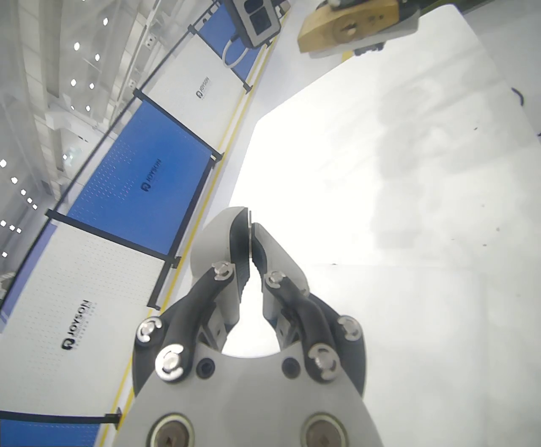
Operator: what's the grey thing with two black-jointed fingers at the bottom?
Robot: it's a robot gripper.
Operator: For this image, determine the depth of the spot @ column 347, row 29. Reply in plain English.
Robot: From the look of it, the spot @ column 347, row 29 is 8.9 cm from the camera.
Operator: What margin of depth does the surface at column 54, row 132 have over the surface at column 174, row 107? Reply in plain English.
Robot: The surface at column 54, row 132 is more remote from the camera than the surface at column 174, row 107 by 91.3 cm.
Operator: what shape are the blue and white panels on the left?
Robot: they're flat and rectangular, though they look slanted from this angle.
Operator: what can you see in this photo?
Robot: there's a robot gripper, a white tabletop, blue and white barrier panels, a yellow floor line, ceiling lights, a grey device and a tan and grey object near the top.
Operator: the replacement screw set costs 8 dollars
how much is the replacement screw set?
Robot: 8 dollars
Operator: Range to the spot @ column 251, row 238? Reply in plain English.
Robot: The camera depth at the spot @ column 251, row 238 is 11.7 cm.
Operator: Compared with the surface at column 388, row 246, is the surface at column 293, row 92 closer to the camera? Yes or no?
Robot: No.
